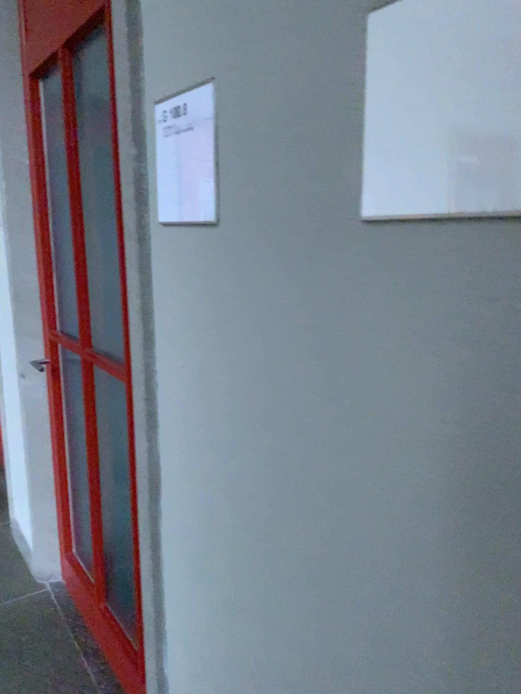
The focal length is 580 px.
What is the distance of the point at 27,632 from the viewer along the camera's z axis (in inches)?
83.9

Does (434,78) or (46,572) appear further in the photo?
(46,572)

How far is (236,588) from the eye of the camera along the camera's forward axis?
100cm

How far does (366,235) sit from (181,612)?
914mm

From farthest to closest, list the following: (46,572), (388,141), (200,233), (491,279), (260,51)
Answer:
1. (46,572)
2. (200,233)
3. (260,51)
4. (388,141)
5. (491,279)

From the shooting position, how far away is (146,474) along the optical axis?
48.3 inches

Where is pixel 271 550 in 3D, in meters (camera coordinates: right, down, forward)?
(0.02, 0.32, 0.89)

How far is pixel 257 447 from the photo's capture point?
2.91 feet

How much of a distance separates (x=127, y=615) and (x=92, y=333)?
92cm

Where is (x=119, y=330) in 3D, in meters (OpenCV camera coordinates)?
(-0.46, -0.03, 1.91)

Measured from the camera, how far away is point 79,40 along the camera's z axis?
1673 millimetres

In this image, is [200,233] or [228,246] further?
[200,233]

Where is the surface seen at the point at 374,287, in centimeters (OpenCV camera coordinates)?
(13, -6, 64)

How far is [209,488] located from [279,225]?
51 centimetres

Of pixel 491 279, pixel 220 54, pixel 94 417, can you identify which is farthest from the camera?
pixel 94 417

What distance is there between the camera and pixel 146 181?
1.10 m

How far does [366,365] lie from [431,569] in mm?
227

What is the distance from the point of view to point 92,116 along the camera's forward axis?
2.42m

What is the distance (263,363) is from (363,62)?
1.38 feet

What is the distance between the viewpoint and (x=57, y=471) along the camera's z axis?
2279mm

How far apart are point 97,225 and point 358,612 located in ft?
6.34

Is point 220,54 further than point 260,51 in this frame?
Yes

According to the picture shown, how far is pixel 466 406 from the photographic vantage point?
554 millimetres
